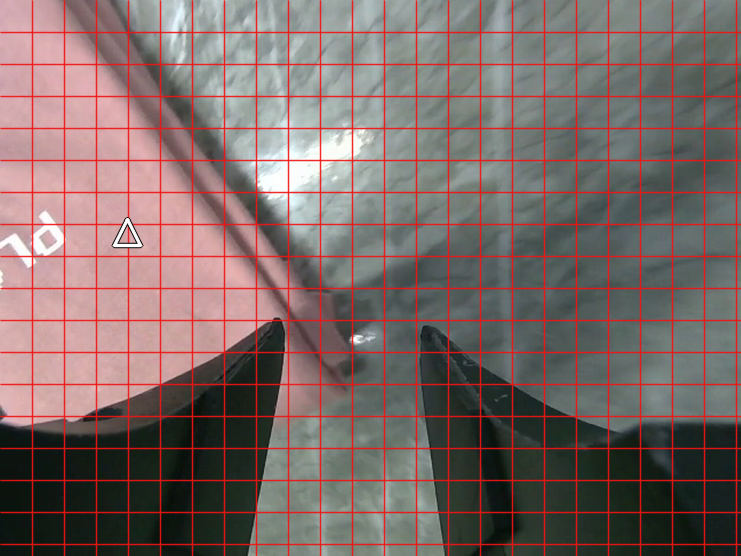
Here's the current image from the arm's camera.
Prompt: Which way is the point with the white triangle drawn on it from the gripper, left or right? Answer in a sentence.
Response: To reach the point with the white triangle drawn on it, the hand has to go left.

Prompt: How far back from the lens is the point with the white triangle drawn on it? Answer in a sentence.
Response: Along the camera's viewing axis, the point with the white triangle drawn on it is 0.15 m out.

